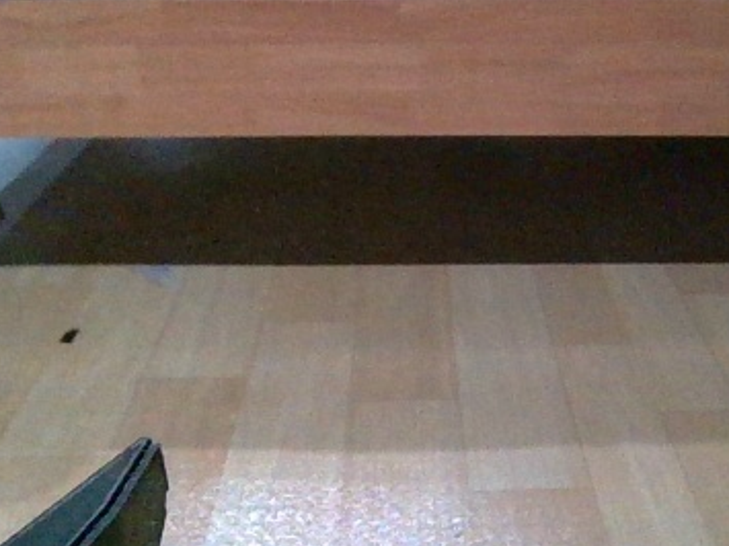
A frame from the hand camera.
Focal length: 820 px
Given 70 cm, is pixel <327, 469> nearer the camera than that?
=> no
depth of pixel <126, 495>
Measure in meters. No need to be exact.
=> It's roughly 0.09 m from the lens.
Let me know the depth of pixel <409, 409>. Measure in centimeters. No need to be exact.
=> I'd estimate 96 cm.
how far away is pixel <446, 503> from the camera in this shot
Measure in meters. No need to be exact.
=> 0.84 m from the camera.
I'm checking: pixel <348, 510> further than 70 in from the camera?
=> no
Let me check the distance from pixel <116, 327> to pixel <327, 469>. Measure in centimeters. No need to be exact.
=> Best guess: 40 cm.
